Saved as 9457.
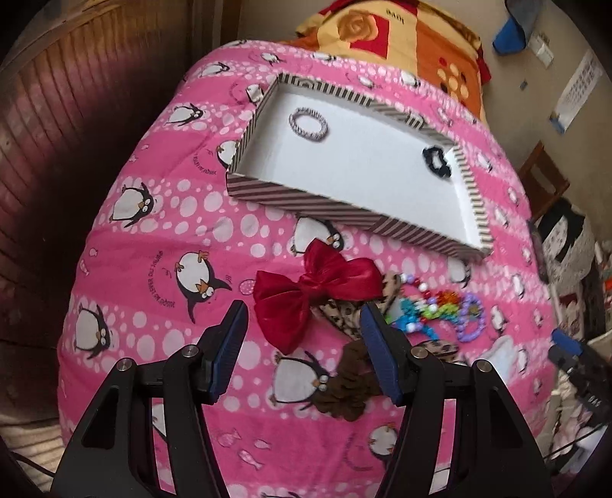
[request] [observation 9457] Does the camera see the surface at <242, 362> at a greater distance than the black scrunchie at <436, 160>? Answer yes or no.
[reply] No.
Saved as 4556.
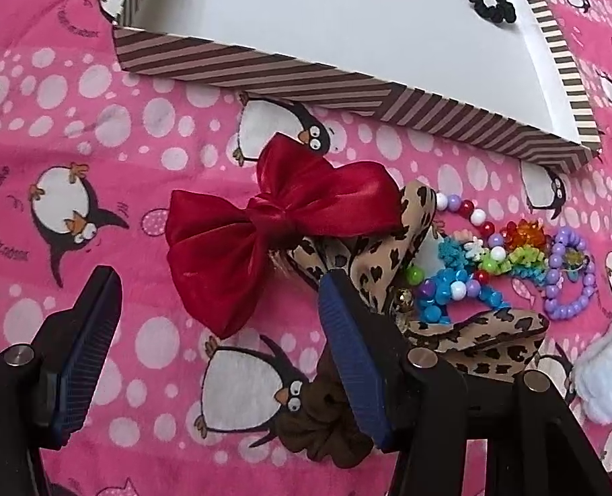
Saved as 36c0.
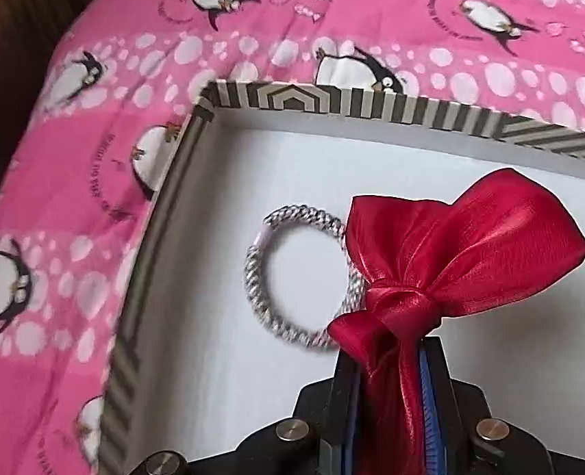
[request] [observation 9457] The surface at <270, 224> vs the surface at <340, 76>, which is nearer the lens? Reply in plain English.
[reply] Looks like the surface at <270, 224>.
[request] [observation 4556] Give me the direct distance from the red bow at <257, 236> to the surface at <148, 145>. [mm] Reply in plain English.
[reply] 77 millimetres or so.
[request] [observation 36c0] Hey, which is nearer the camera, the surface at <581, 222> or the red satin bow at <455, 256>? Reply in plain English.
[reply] The red satin bow at <455, 256>, by the look of it.
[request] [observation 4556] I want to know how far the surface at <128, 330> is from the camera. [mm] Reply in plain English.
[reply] 167 millimetres from the camera.
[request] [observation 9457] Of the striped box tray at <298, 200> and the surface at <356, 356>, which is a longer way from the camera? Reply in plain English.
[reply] The striped box tray at <298, 200>.
